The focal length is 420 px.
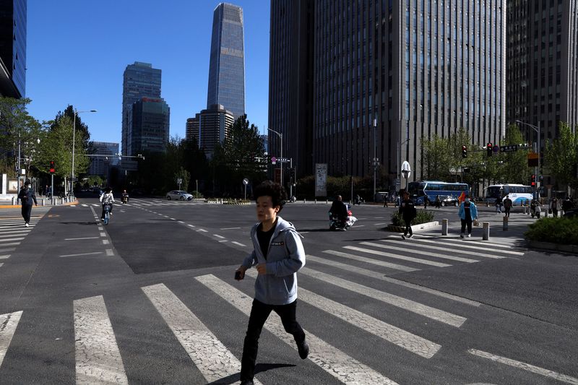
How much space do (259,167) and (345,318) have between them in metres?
66.3

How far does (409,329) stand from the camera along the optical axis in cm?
520

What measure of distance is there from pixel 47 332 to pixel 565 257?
39.3 feet

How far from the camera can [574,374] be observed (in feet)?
13.0

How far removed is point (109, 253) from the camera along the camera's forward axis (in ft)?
36.2

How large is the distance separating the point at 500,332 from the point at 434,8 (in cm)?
7457

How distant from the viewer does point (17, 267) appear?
895cm

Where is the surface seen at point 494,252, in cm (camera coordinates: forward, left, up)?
(1215, -590, -172)

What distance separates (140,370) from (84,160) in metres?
70.4

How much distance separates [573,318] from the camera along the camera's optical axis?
5797 millimetres

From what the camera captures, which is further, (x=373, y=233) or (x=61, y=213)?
(x=61, y=213)

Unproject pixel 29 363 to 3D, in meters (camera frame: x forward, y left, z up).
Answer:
(4.03, 2.46, -1.63)

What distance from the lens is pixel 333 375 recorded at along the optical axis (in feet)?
12.5

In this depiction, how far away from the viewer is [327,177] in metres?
68.4

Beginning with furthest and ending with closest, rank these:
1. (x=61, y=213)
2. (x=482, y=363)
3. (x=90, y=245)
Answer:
(x=61, y=213)
(x=90, y=245)
(x=482, y=363)

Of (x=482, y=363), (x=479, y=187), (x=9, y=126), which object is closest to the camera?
(x=482, y=363)

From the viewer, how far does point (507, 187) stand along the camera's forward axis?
51250 millimetres

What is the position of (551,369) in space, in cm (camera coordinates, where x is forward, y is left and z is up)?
(406, -252, -170)

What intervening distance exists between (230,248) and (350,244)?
3939mm

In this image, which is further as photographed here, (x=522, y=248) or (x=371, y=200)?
(x=371, y=200)

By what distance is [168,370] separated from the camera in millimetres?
3896

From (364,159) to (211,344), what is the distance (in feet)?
230

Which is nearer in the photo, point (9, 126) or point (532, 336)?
point (532, 336)
